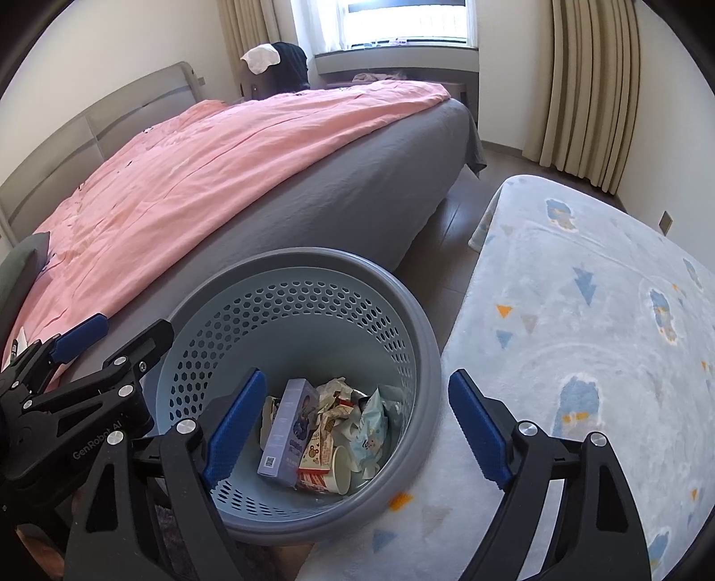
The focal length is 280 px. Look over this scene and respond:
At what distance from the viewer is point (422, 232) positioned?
40.89 inches

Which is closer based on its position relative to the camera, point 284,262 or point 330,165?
point 284,262

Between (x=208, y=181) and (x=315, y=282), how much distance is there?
0.758 feet

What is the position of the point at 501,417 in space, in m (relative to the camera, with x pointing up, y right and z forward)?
(-0.039, 0.047, 0.075)

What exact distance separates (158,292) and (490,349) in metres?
0.341

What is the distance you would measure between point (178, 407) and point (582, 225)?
553mm

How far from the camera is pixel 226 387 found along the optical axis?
0.302 metres

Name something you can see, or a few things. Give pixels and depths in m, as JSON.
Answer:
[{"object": "bed", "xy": [312, 196], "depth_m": 0.367}, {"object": "trash", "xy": [328, 427], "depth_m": 0.331}, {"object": "floor", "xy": [451, 250], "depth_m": 0.965}, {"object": "long purple box", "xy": [288, 431], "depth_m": 0.311}, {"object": "pale blue packet", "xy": [372, 424], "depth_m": 0.338}, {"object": "blanket", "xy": [581, 335], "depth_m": 0.187}]

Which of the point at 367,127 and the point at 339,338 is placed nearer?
the point at 339,338

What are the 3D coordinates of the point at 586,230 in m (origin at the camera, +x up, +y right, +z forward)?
(0.098, 0.323, 0.279)

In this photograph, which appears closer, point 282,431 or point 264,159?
point 282,431

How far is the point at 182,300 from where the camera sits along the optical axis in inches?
10.16

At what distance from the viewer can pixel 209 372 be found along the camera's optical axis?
0.280 m

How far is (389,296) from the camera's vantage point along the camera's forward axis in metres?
0.228

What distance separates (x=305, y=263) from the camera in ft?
0.907

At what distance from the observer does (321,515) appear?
11.8cm

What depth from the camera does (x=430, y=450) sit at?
0.155m

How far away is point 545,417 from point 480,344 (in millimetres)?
80
